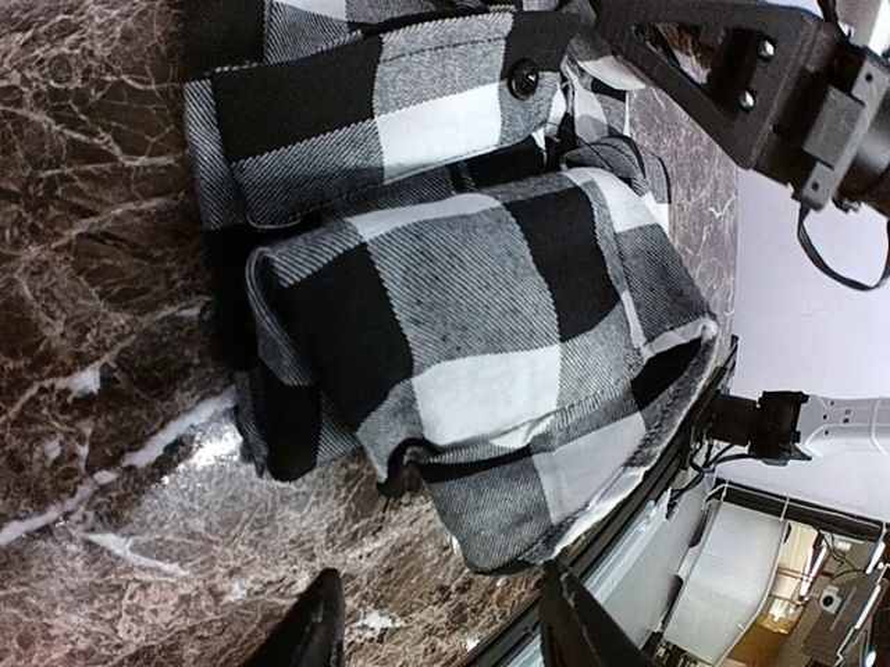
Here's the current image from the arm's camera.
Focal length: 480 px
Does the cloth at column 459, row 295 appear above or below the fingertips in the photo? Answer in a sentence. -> In the photo, the cloth at column 459, row 295 is above the fingertips.
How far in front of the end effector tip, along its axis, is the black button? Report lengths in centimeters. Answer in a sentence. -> It's 8.1 centimetres.
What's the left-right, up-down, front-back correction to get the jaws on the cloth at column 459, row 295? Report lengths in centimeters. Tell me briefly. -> Approximately 0.3 centimetres right, 5.2 centimetres up and 3.9 centimetres forward.
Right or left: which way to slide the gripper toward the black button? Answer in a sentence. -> I'd say right.
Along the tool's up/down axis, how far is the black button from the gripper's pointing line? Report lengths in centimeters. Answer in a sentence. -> Jog 10.5 centimetres up.
